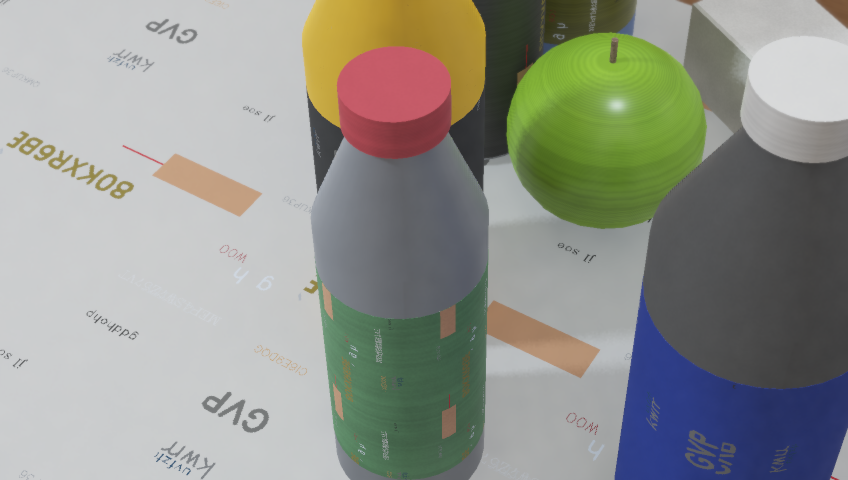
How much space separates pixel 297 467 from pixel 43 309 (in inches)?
4.83

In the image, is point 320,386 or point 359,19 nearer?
point 359,19

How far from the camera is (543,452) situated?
49.4 centimetres

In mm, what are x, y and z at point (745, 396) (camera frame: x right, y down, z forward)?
(83, 41, 373)

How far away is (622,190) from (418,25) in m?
0.130

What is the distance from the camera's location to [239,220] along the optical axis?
57.0cm

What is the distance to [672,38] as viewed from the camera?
2.101 ft

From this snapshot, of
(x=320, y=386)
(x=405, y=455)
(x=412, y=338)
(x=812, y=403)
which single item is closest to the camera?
(x=812, y=403)

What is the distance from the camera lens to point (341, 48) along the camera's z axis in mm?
430

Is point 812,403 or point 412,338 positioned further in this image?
point 412,338

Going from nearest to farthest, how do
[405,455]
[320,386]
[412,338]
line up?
[412,338] → [405,455] → [320,386]

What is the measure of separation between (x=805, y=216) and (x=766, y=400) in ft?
0.183

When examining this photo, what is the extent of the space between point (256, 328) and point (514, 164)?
0.377ft

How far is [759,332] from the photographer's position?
35.5cm

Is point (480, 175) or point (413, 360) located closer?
point (413, 360)

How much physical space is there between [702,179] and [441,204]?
7.1 centimetres

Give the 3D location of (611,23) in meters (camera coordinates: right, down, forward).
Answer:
(0.080, -0.092, 0.613)

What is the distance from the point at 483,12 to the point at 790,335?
21.6cm

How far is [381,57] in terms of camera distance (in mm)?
384

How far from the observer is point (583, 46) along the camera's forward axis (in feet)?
1.750

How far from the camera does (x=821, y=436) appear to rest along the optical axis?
1.285ft

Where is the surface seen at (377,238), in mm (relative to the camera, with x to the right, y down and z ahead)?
(-13, 0, 392)

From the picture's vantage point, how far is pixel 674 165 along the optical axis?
0.523 metres
